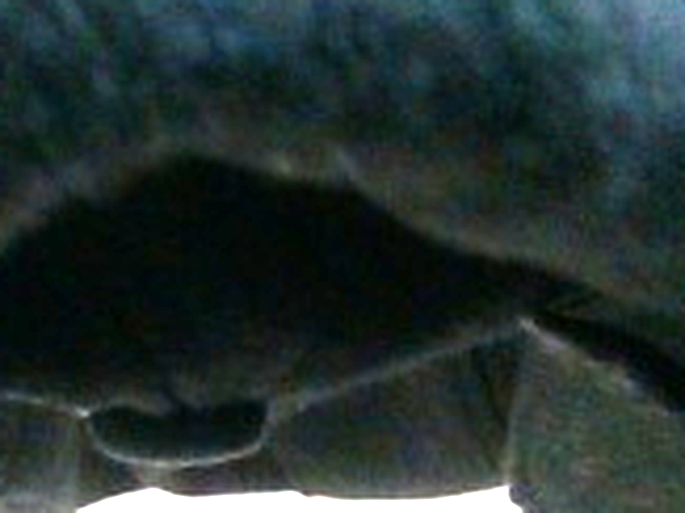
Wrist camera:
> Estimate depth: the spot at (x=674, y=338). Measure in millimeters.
Approximately 88 millimetres.
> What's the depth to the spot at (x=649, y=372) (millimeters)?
Approximately 84 millimetres.
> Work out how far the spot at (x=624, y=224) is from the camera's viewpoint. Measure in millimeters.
Approximately 71 millimetres.
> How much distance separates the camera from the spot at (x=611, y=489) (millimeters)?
Approximately 85 millimetres.
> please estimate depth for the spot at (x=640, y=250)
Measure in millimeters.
Approximately 73 millimetres.
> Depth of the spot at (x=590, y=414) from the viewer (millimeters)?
Approximately 87 millimetres.
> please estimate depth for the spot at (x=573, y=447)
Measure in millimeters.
Approximately 91 millimetres.
